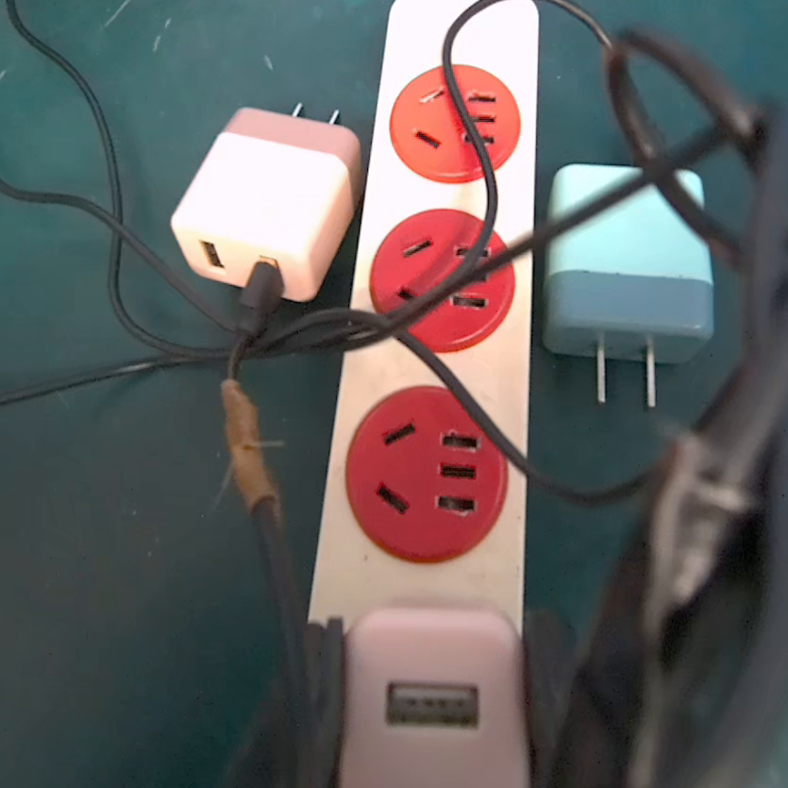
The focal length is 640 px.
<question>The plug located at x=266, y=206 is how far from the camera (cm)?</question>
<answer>Approximately 17.7 cm.</answer>
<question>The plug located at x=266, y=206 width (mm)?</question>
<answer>That'd be about 45 mm.</answer>
